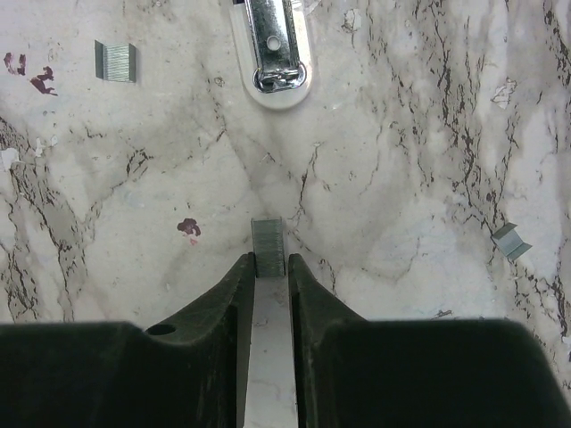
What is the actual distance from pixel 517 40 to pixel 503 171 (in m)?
0.05

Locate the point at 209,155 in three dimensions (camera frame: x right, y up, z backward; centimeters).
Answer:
(-3.2, 2.5, -14.3)

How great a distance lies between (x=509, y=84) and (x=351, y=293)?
11.0cm

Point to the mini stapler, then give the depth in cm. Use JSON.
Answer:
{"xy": [272, 49], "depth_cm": 13.1}

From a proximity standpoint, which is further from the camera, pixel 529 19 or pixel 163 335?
pixel 529 19

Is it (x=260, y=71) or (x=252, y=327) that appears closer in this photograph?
(x=260, y=71)

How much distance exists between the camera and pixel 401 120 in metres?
0.14

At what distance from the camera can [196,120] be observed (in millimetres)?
140

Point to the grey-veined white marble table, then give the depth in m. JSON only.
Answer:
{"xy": [428, 134], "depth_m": 0.145}

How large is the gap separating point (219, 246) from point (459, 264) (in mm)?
108

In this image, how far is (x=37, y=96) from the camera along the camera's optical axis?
13.6cm

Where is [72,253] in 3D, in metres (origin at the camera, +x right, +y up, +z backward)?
(-0.093, -0.016, -0.150)

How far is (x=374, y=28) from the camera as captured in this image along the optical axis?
0.14m

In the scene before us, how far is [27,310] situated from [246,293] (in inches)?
4.42

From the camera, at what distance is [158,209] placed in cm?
14.7

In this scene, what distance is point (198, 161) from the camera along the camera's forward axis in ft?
0.47

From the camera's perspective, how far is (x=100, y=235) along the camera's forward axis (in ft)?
0.49

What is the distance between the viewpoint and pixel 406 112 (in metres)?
0.14
